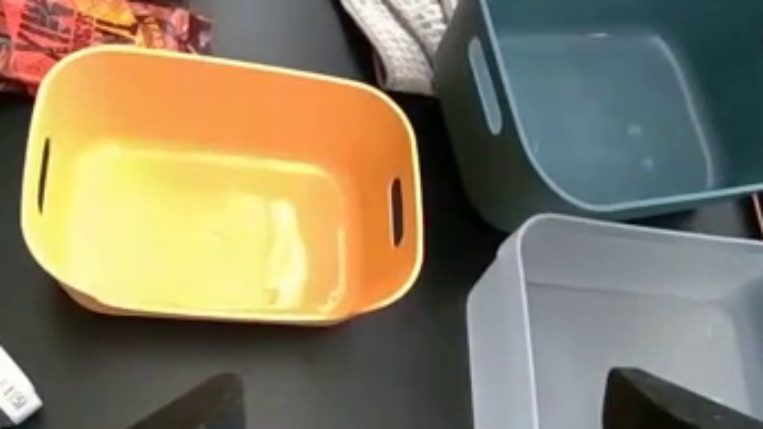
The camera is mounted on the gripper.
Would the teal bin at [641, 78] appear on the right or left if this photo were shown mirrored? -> Left
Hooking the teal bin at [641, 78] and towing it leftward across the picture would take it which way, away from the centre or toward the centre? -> Toward the centre
